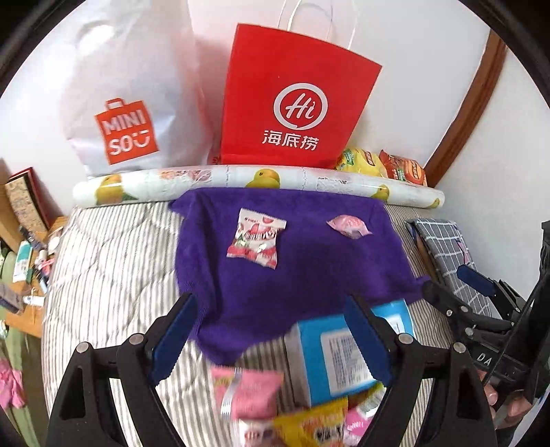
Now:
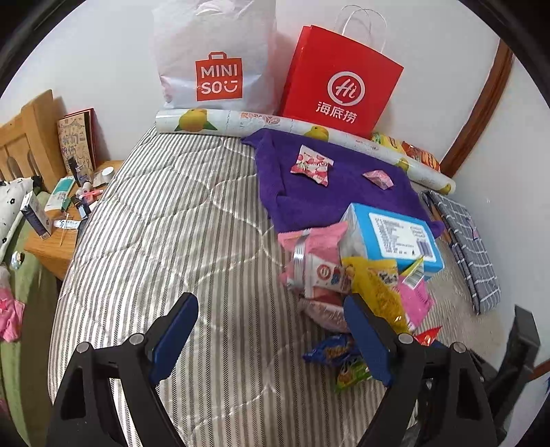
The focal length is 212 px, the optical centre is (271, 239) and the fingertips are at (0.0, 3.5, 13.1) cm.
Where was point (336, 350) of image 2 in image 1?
out of view
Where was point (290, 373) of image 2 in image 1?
out of view
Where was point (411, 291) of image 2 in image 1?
[364, 421]
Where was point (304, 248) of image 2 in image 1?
[231, 403]
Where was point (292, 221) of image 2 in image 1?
[228, 347]
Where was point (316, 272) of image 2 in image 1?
[243, 436]
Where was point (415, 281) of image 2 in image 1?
[371, 409]
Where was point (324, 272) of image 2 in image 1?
[252, 435]
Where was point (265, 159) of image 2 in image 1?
[188, 254]
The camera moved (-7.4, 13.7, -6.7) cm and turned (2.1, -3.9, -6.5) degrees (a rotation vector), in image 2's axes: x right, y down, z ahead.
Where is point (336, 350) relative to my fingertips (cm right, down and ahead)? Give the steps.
Same point in image 1: out of view, so can't triangulate
Estimated depth ≈ 16.9 cm
Right of the camera ≈ 6.0 cm
Down from the camera ≈ 10.3 cm
From the fingertips = (right, down, depth) − fingertips = (6.0, 10.3, 16.9) − (0.0, 3.5, 13.1) = (6.0, 6.8, 3.8) cm
If I closed now, would that point be between the fingertips? no
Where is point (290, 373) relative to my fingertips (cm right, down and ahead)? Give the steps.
Same point in image 1: out of view, so can't triangulate
Estimated depth ≈ 17.3 cm
Right of the camera ≈ 1.8 cm
Down from the camera ≈ 13.0 cm
From the fingertips = (right, down, depth) − fingertips = (1.8, 13.0, 17.3) − (0.0, 3.5, 13.1) = (1.8, 9.5, 4.2) cm
If I closed now, would that point be between the fingertips? no
